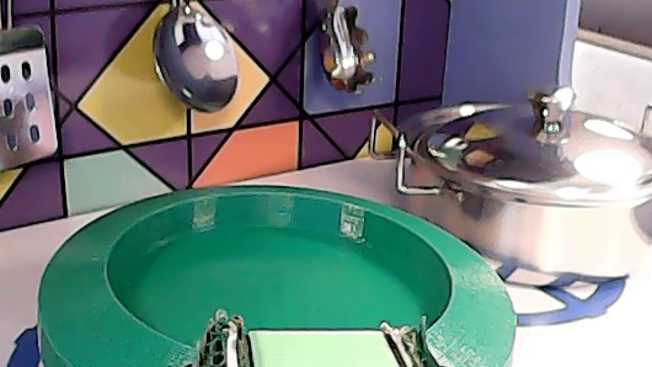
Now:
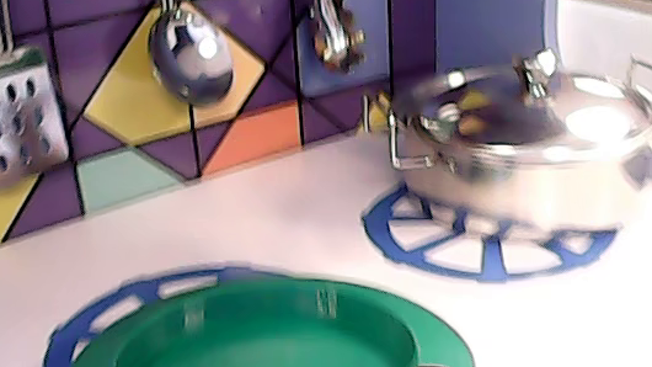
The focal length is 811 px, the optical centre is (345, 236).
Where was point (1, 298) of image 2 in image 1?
out of view
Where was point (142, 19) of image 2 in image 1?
[148, 14]
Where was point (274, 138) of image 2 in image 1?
[271, 156]
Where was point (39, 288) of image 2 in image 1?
[13, 284]
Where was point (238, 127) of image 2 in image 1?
[235, 138]
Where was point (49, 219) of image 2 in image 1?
[30, 214]
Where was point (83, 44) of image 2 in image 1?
[84, 34]
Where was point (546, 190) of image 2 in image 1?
[554, 229]
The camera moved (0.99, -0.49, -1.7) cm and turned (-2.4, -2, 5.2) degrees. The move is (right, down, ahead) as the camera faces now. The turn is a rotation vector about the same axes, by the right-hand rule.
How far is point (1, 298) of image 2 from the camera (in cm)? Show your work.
Same point in image 1: out of view, so can't triangulate
Depth by eye ≈ 32.7 cm
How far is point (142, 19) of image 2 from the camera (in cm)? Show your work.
Same point in image 1: (148, 14)
Lens distortion: small
Corrected for the turn = (148, 14) rotated by (2.4, 2, -5.2) degrees = (155, -3)
Disparity in y = -3 - 19 = -22 px
Pixels from centre = -3 - 236 = -239 px
Depth = (focal length * move down - pixels from centre * move ahead) / disparity = (811 * (-0.49) - (-239) * (-1.7)) / (-22) = (-397.39 - 406.3) / (-22) = -803.69 / (-22) = 36.5 cm
